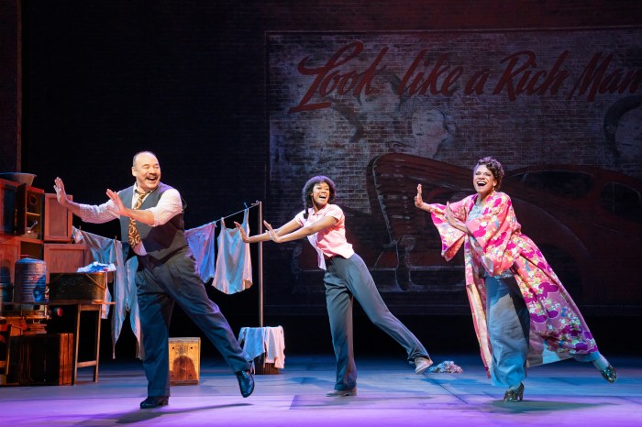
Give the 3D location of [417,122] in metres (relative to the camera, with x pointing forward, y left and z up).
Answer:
(10.51, -1.30, 1.22)

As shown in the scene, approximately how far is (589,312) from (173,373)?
233 inches

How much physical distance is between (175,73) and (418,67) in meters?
3.31

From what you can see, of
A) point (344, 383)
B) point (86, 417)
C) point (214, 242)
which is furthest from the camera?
point (214, 242)

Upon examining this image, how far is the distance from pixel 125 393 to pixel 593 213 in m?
6.78

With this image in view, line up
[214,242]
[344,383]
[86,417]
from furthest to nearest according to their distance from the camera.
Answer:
[214,242] → [344,383] → [86,417]

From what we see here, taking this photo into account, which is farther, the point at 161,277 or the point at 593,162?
the point at 593,162

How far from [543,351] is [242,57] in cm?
705

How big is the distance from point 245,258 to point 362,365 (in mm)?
1782

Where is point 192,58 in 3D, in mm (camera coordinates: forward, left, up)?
(10750, 1766, 2130)

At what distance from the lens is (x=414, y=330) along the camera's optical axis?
10398mm

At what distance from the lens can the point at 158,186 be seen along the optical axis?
475cm

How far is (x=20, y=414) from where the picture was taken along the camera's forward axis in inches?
183

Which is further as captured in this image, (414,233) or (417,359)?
(414,233)

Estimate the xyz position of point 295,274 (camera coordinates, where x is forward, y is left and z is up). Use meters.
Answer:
(10.52, 0.34, -0.82)

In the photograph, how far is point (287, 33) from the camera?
10.7m

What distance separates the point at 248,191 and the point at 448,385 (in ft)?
16.9

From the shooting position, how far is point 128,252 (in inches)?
392

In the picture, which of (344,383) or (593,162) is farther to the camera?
(593,162)

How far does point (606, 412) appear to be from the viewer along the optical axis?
435 centimetres

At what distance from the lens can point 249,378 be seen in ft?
15.6

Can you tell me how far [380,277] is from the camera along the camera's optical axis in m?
10.3

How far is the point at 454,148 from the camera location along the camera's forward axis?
10.4 metres
